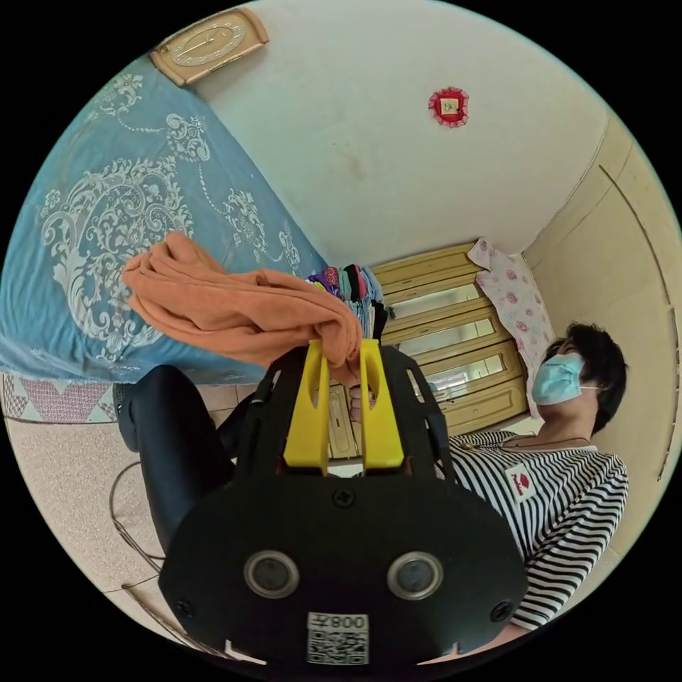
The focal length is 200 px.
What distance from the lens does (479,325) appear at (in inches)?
69.14

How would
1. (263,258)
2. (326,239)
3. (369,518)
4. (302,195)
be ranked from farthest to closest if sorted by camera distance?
1. (326,239)
2. (302,195)
3. (263,258)
4. (369,518)

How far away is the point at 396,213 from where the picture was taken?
142.3cm

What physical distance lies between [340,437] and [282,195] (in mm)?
2190

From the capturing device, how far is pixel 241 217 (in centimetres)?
64.2

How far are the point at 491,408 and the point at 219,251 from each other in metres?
2.347

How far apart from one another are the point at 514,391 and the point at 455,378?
693 mm

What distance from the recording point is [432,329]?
1889mm

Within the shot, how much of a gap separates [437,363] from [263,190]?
6.519 ft

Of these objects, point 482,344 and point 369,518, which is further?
point 482,344

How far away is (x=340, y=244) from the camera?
173.0 centimetres

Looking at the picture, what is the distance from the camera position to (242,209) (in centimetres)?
65.6

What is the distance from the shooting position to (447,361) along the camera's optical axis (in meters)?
1.816

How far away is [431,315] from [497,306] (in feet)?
2.366

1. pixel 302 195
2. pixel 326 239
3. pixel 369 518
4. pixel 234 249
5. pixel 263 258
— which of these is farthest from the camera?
pixel 326 239

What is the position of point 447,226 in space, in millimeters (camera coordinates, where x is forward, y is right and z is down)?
(1625, 1045, -1191)

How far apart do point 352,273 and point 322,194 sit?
29.51 inches

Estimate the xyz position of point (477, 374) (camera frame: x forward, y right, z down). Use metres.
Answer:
(1.705, 1.333, 0.284)

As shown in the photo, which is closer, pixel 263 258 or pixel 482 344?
pixel 263 258

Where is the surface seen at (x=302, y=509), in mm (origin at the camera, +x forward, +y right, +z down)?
(43, -11, 45)

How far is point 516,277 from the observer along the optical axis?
5.360 ft

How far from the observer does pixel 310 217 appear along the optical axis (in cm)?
132.7

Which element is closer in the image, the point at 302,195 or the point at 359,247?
the point at 302,195
